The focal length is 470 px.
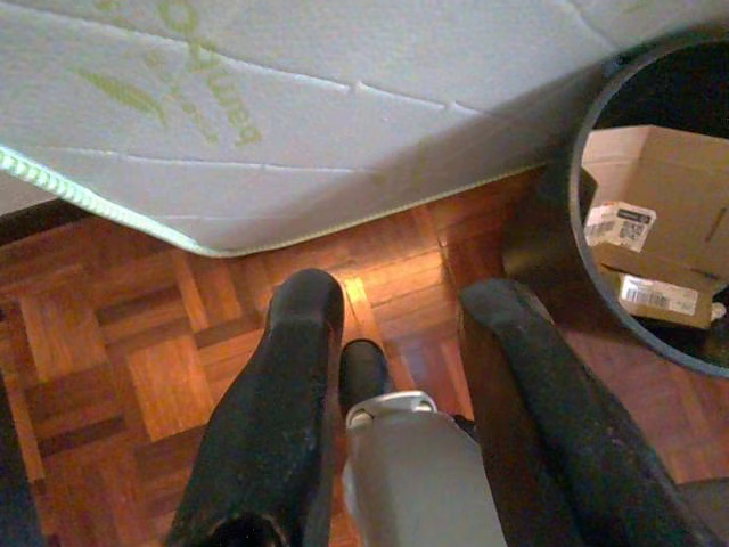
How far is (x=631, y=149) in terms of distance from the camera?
463mm

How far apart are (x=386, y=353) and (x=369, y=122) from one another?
1.212ft

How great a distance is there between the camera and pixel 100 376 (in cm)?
63.3

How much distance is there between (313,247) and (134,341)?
27.9 cm

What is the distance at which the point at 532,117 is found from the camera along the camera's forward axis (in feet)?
1.489

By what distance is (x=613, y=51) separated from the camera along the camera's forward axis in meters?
0.368

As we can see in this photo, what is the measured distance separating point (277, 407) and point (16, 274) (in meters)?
0.764

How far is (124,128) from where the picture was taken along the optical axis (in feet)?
0.832

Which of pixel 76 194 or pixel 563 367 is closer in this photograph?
pixel 563 367

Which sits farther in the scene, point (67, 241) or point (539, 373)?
point (67, 241)

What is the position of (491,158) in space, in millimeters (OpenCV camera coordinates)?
(146, -132, 549)

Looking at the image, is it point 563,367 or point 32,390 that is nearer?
point 563,367

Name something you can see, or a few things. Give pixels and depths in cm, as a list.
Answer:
- reddish-brown wooden parquet floor (125,342): 63.6 cm

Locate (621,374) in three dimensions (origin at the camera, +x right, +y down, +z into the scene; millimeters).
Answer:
(345, 143, 629)

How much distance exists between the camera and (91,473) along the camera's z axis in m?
0.623

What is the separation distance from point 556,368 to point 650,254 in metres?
0.523

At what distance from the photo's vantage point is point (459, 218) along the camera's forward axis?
2.121 ft

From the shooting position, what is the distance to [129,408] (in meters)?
0.629
